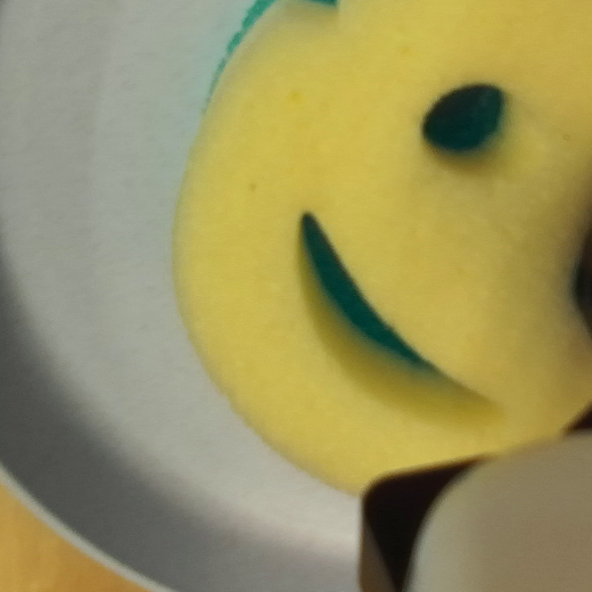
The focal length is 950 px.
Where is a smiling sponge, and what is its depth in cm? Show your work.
Location: (445, 85)
Opposite edges: (247, 17), (580, 251)
Span in the image = √((580 − 247)² + (251 − 17)²) = 407 px
Physical span ≈ 6.3 cm
Distance = focal length × physical span ÷ span in the image = 950 × 6.3 ÷ 407 = 14.7 cm
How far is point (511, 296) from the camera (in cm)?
15.2
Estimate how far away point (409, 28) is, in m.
0.134
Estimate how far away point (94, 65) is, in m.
0.171
